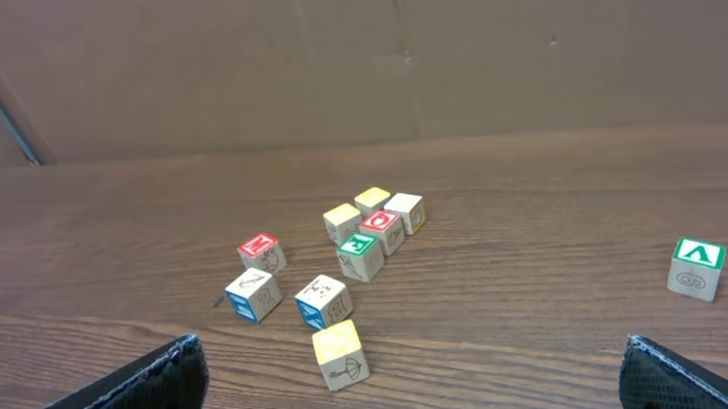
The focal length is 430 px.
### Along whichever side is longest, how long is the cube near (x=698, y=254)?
Roughly 4.1 centimetres at its longest.

